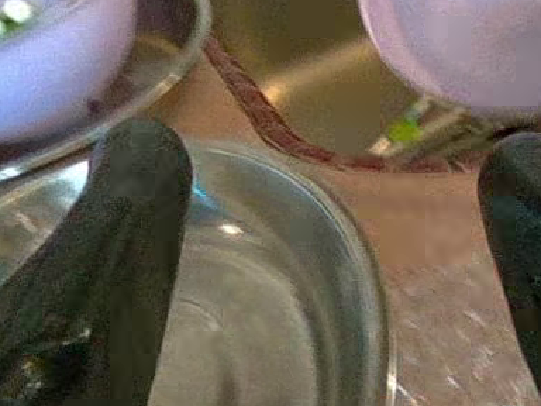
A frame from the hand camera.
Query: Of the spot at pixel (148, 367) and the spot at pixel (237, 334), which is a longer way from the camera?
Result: the spot at pixel (237, 334)
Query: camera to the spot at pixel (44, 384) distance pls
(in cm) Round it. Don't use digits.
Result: six centimetres
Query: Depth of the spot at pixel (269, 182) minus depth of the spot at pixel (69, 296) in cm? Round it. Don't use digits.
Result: eleven centimetres
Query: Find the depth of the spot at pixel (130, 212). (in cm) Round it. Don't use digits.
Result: eight centimetres
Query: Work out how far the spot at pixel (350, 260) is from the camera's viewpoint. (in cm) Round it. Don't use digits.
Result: fifteen centimetres
